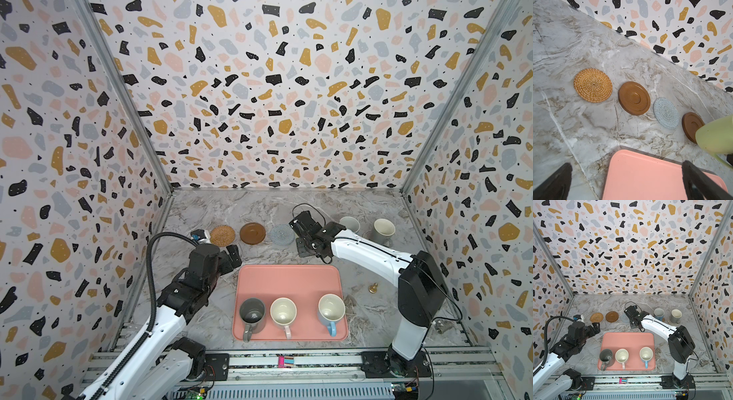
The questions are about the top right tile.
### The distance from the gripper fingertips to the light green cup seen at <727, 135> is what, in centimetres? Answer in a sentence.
The separation between the fingertips and the light green cup seen at <727, 135> measures 27 cm.

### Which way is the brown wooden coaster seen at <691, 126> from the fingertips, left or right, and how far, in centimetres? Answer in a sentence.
Measured left/right from the fingertips, the brown wooden coaster seen at <691, 126> sits 24 cm to the right.

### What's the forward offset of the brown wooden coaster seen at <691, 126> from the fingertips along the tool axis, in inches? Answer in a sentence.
Moving straight along its axis, the tool tip reaches the level of the brown wooden coaster seen at <691, 126> after 11 in.

